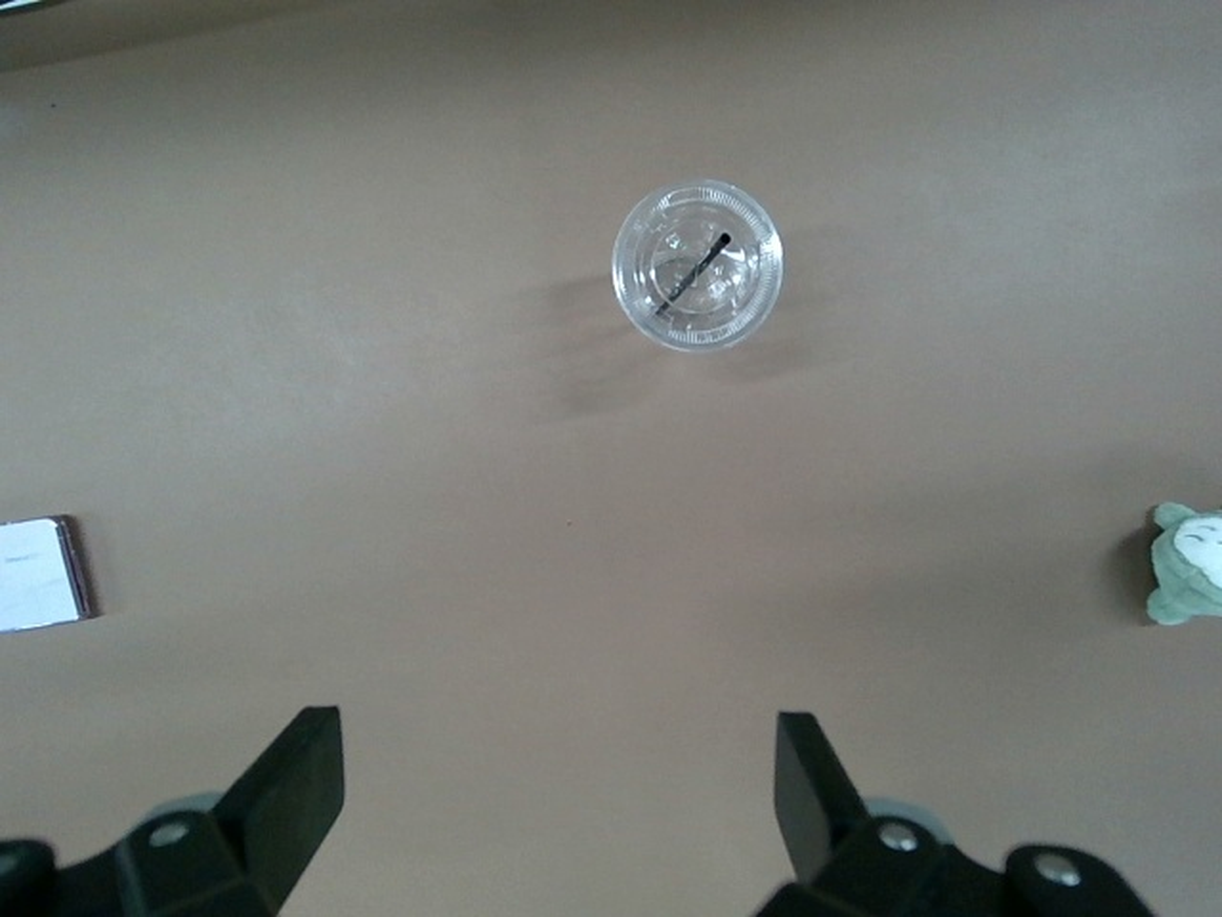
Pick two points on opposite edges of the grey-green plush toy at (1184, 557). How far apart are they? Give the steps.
True span ≈ 8.5 cm
Endpoints: (1184, 507), (1184, 619)
Span in pixels = 619 − 507 = 112 px
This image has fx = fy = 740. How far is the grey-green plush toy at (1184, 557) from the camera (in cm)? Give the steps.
Distance from the camera = focal length × true span ÷ span in pixels = 740 × 8.5 ÷ 112 = 56.2 cm
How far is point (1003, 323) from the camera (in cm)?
56.0
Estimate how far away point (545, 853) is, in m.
0.61
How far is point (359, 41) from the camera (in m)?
0.55
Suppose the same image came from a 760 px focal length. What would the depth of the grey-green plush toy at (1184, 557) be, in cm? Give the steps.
Distance from the camera = focal length × true span ÷ span in pixels = 760 × 8.5 ÷ 112 = 57.7 cm
